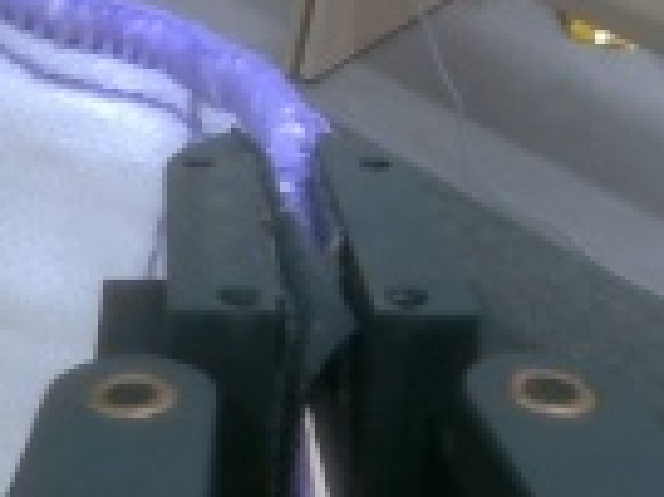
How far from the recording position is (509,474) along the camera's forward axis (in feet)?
0.21

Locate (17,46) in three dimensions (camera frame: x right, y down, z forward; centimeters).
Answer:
(-3.7, -2.3, 11.9)

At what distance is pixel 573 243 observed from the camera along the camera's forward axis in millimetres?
1681

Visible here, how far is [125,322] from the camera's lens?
0.272ft

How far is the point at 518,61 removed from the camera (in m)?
2.04

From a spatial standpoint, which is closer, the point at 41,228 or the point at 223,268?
the point at 223,268

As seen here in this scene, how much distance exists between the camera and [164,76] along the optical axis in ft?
0.37

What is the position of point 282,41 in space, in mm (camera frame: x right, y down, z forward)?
(-93, -380, 1951)

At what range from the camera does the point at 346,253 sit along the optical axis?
0.09 metres

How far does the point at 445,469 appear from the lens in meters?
0.08

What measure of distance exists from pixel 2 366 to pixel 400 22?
193.4cm

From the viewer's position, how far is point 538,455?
0.07 m

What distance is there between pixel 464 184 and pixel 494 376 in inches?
66.09

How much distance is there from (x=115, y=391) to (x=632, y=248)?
1690 millimetres

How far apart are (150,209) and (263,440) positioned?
0.05m

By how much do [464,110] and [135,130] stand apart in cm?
180.4

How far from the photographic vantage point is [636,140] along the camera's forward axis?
6.308 feet

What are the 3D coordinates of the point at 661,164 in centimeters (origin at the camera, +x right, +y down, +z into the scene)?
(54.4, -14.5, 188.7)
